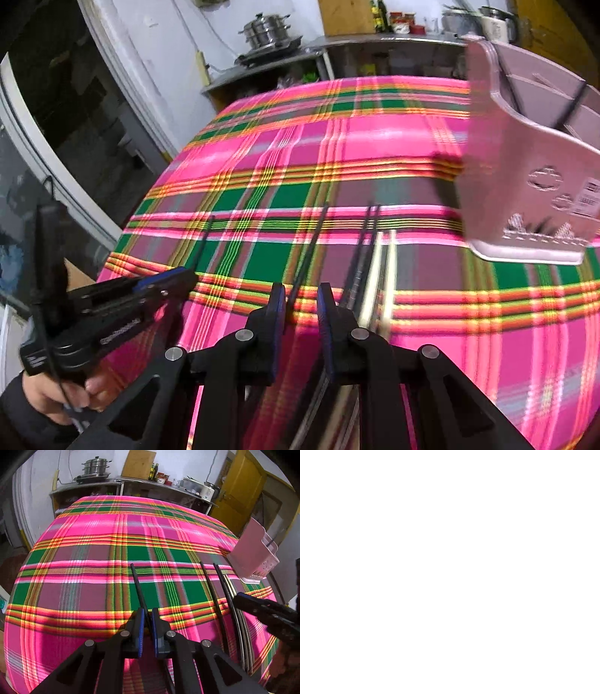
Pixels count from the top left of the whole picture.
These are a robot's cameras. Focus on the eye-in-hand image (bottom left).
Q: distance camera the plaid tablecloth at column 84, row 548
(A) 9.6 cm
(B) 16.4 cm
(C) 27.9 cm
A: (B) 16.4 cm
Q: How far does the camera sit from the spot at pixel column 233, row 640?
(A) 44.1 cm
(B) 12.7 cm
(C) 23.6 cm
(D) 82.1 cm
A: (B) 12.7 cm
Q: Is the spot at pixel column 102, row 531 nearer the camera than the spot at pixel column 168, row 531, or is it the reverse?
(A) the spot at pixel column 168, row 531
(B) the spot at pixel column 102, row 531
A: (B) the spot at pixel column 102, row 531
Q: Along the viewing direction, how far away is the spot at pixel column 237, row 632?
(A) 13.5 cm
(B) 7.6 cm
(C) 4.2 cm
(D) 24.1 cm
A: (A) 13.5 cm
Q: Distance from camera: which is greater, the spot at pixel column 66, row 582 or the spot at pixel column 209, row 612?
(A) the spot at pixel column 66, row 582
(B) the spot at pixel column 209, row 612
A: (B) the spot at pixel column 209, row 612
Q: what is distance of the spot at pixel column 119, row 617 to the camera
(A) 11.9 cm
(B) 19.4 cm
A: (A) 11.9 cm
